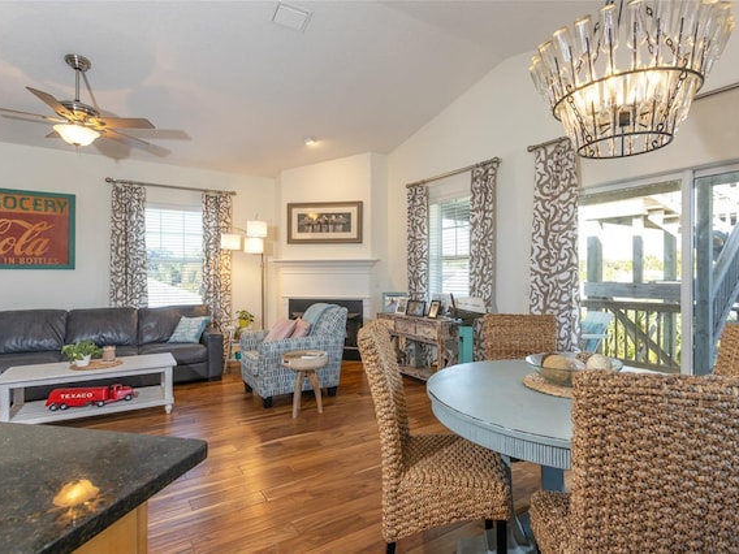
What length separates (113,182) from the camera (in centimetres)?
517

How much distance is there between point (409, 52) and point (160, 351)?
396 cm

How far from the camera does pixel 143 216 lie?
5.33 meters

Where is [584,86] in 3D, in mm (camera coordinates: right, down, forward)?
(826, -730, 1480)

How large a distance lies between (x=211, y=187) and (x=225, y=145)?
3.45 feet

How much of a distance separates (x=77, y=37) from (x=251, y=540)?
3.58 metres

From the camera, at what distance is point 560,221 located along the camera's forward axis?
331cm

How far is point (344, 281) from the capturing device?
564 centimetres

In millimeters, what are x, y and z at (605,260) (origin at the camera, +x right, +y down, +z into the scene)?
(2007, -138, 3269)

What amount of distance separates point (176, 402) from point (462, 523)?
299 centimetres

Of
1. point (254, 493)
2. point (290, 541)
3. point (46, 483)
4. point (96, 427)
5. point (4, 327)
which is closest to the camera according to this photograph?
point (46, 483)

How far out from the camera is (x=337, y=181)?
225 inches

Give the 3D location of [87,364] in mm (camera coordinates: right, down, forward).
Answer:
(-2344, 733, 3427)

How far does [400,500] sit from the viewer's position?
1.50 m

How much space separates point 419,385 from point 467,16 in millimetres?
3583

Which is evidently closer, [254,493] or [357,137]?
[254,493]

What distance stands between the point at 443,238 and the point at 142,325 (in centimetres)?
377

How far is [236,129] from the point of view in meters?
4.67

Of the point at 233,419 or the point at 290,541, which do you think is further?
the point at 233,419

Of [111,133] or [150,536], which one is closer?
[150,536]

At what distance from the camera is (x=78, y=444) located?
31.1 inches

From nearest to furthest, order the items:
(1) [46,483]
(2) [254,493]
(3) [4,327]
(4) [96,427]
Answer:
(1) [46,483], (2) [254,493], (4) [96,427], (3) [4,327]

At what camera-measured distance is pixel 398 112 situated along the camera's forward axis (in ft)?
15.2
